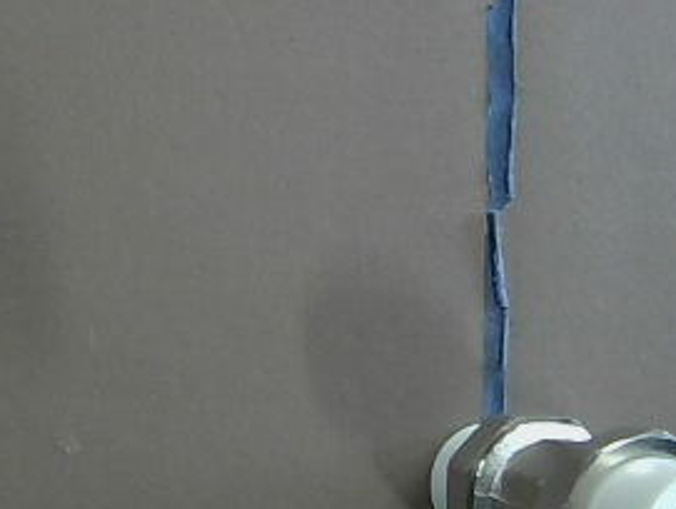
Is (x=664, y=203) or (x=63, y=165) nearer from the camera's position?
(x=63, y=165)

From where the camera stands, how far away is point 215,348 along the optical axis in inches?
11.98

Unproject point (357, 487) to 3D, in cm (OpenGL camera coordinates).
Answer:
(0.5, -6.2, -31.2)

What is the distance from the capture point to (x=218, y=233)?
1.004 feet

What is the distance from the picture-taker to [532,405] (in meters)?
0.33

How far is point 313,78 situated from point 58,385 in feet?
0.35

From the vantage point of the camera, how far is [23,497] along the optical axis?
0.951 ft

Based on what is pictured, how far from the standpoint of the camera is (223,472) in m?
0.30

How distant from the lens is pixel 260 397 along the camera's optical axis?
1.006 ft

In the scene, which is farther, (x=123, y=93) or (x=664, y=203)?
(x=664, y=203)

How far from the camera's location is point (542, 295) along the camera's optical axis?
329mm

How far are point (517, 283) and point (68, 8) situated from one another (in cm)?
14.3

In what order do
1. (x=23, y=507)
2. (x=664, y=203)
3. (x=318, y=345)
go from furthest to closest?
1. (x=664, y=203)
2. (x=318, y=345)
3. (x=23, y=507)

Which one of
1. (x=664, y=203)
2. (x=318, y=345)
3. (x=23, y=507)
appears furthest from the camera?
(x=664, y=203)

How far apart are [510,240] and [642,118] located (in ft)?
0.18

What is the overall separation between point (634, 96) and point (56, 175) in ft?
0.54

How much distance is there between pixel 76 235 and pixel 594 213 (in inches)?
5.70

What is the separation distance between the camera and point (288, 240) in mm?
311

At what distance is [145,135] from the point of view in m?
0.30

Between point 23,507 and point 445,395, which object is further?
point 445,395

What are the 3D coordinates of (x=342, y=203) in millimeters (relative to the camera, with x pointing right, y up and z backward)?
(1, 14, -315)

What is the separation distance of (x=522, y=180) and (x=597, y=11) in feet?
0.18

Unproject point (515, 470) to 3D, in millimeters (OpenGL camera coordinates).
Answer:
(40, -50, -275)
